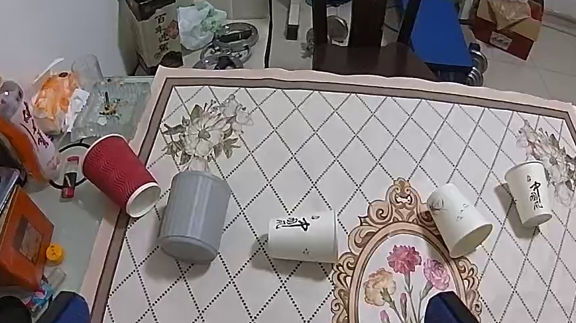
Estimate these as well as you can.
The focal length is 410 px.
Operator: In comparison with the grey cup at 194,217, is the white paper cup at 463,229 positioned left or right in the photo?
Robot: right
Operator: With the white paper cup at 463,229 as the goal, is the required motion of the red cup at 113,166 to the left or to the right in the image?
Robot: right
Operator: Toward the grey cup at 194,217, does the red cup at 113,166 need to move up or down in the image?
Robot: down
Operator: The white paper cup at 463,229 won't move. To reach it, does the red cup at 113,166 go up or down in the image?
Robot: down
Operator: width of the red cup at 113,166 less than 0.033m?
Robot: no
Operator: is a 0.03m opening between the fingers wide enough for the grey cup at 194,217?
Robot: no
